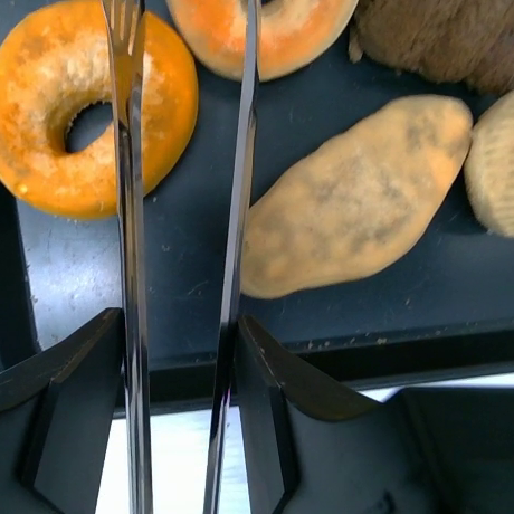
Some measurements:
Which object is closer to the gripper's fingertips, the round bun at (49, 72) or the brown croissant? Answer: the round bun
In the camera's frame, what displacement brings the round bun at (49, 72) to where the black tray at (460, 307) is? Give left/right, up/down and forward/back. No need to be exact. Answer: 198 millimeters to the right, 98 millimeters down, 58 millimeters forward
